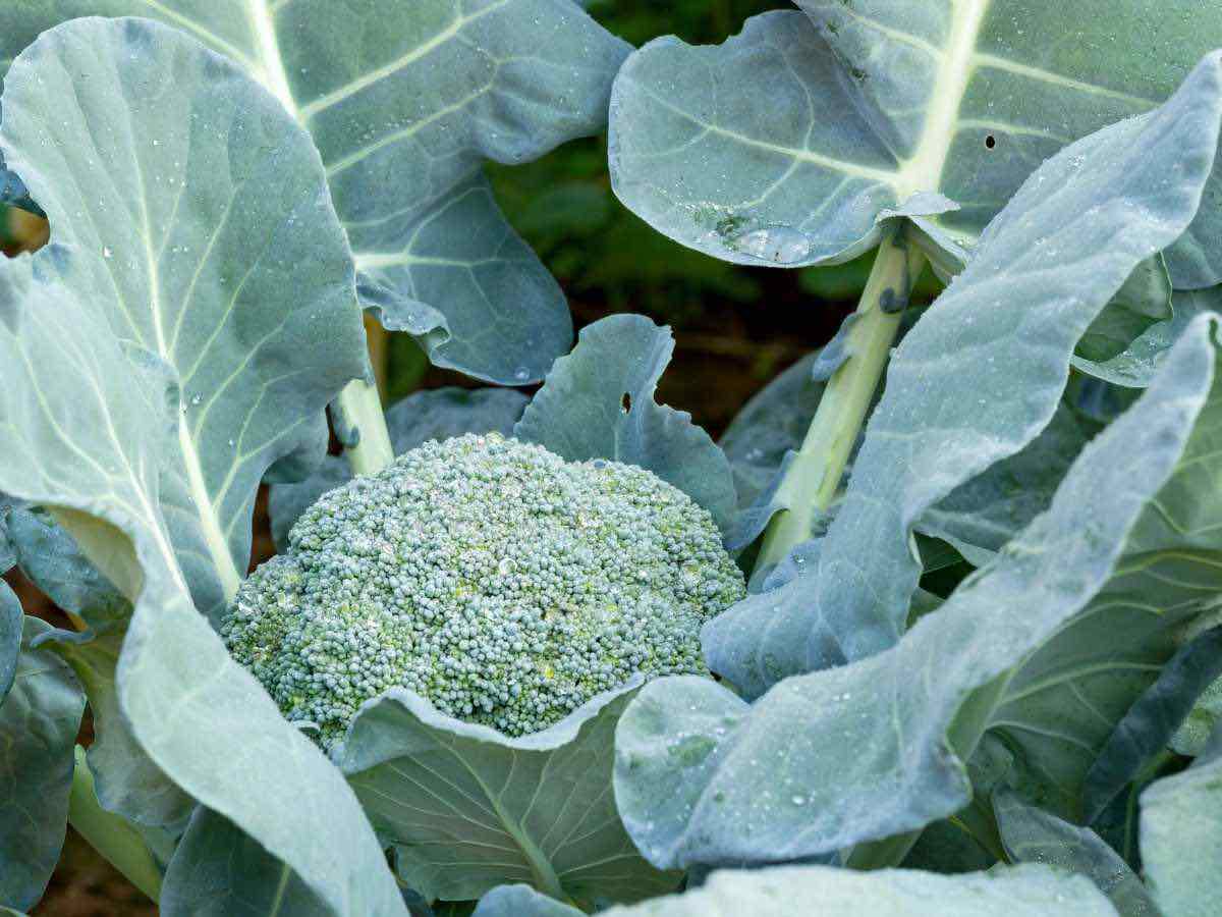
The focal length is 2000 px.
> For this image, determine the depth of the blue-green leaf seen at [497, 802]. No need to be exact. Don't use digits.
five hundred forty-one millimetres
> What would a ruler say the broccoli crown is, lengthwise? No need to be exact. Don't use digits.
one hundred fifty-one millimetres
